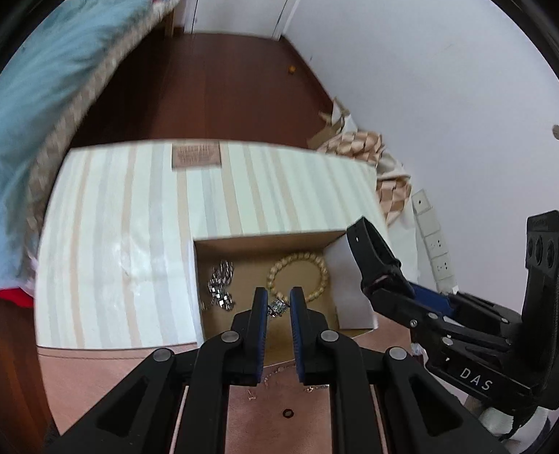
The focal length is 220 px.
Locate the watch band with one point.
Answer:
(366, 239)

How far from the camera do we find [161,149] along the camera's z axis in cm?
29.1

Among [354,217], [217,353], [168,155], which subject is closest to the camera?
[217,353]

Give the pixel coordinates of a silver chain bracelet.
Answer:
[220,284]

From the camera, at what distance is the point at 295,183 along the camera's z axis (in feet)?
1.119

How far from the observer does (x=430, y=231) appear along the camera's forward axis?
710 mm

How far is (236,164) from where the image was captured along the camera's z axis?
1.053 feet

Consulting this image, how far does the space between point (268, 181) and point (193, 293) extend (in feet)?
0.681

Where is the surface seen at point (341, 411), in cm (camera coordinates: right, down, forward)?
(1.6, 4.5, 3.9)

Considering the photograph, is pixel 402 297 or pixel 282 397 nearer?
pixel 402 297

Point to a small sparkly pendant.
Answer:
(278, 307)

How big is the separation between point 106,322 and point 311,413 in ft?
0.910

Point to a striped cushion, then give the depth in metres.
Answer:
[130,214], 0.241 metres

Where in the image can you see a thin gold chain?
[275,371]

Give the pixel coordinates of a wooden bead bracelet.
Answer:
(299, 275)

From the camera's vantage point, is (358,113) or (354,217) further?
(358,113)

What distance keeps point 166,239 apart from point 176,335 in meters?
0.115

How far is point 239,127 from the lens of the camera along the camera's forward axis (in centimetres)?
97.3

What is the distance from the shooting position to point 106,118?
0.757 m

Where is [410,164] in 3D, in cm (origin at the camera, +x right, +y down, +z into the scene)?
(53.1, -25.6, 76.6)

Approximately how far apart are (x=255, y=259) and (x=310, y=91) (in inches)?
56.96

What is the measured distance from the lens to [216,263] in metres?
0.249

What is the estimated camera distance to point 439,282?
666 millimetres
